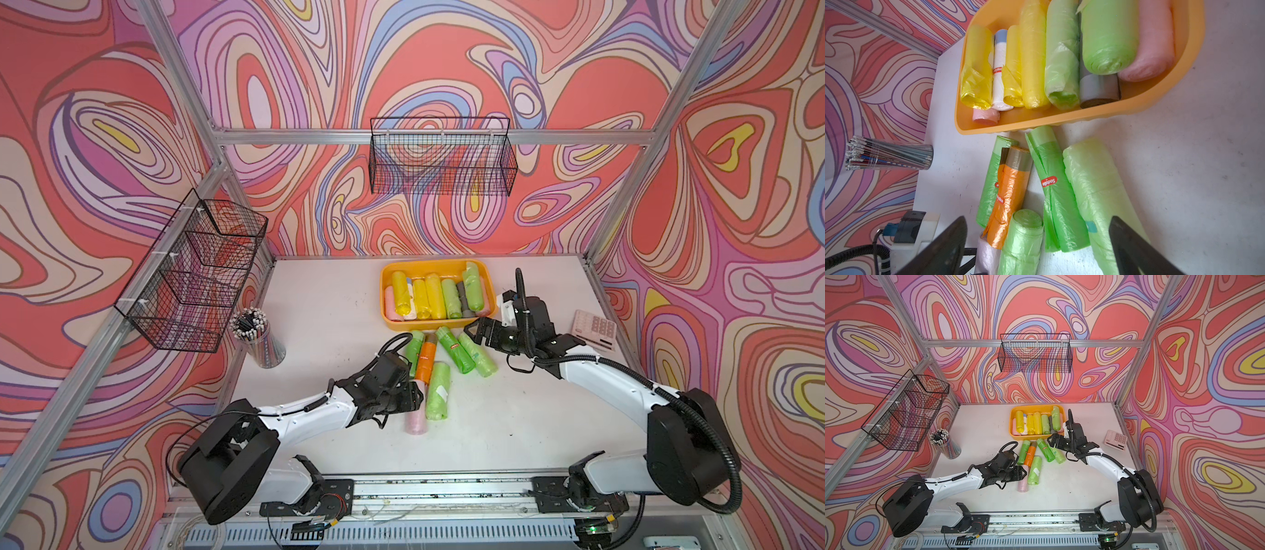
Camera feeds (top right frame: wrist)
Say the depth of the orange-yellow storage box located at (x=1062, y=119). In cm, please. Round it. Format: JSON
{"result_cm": 16}
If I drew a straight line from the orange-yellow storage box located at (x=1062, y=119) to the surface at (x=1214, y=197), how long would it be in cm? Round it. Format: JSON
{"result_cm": 15}
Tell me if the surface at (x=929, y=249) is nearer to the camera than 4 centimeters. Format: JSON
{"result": false}
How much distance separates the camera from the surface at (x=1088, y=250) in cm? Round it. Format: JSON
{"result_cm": 20}
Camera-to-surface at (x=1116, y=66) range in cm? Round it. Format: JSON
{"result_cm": 14}
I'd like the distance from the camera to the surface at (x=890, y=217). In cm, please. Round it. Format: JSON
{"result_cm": 57}
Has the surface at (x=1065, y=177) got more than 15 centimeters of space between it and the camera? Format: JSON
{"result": true}
